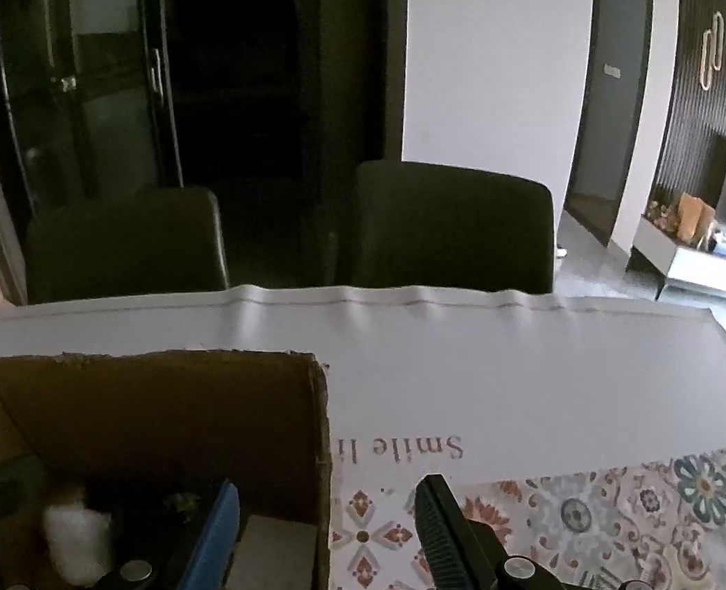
How far back from the lens is the surface at x=265, y=409? I need it in cm. Answer in JSON.
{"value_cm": 22.8}
What's the distance from my viewpoint to the surface at x=373, y=545? I need it in cm. Answer in JSON.
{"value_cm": 26.9}
which is deeper the surface at x=478, y=392 or the surface at x=539, y=256
Answer in JSON.
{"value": "surface at x=539, y=256"}
How far away from the viewer does the surface at x=230, y=385 sit? I need it in cm. Answer in JSON.
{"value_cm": 21.7}
